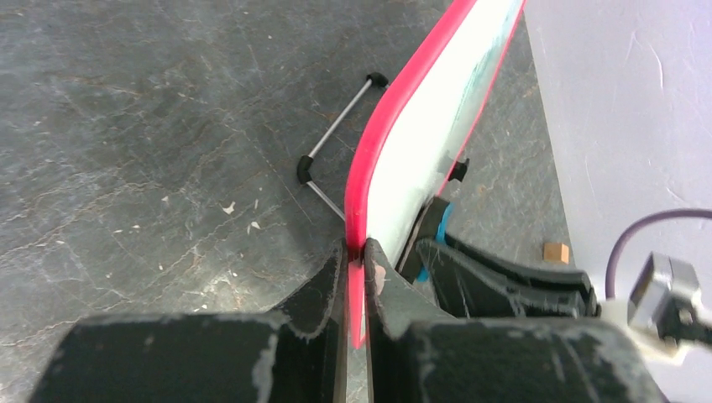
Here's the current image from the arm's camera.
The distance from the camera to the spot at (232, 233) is 0.29 meters.
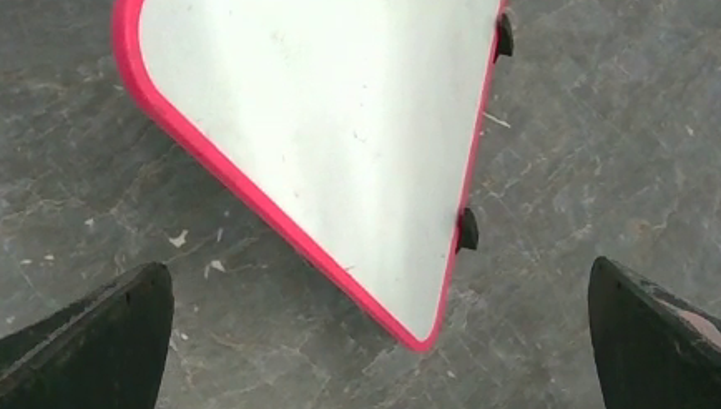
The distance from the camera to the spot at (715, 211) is 0.60 meters.
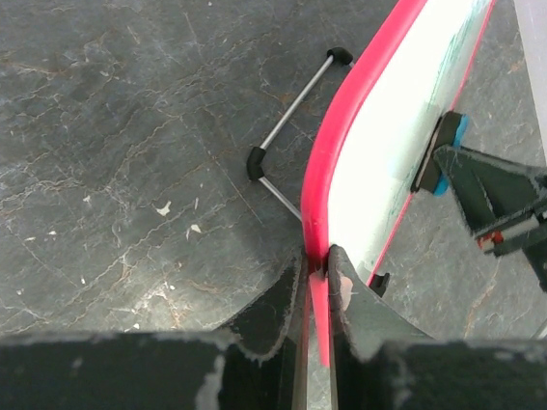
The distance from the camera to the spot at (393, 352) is 0.03 meters.
